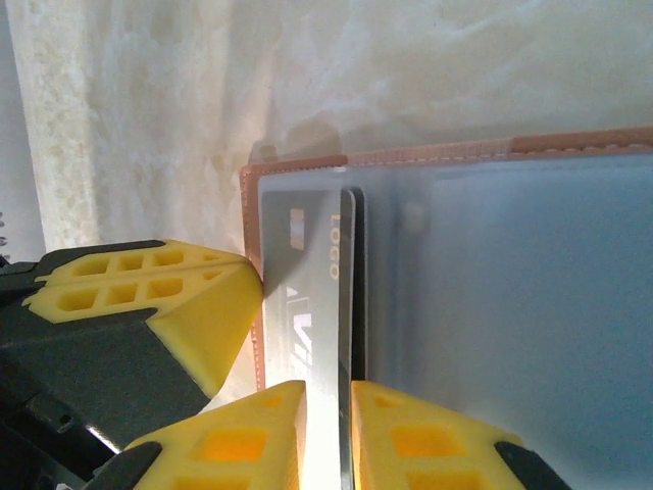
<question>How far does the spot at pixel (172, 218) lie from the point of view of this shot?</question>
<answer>20.9cm</answer>
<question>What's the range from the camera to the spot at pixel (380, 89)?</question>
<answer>10.2cm</answer>
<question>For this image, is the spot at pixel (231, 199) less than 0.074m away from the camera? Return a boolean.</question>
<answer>false</answer>
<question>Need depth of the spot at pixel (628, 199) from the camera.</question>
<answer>6.8cm</answer>
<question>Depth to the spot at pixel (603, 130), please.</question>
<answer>6.9cm</answer>
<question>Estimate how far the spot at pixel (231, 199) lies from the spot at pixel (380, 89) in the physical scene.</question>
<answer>8.4cm</answer>
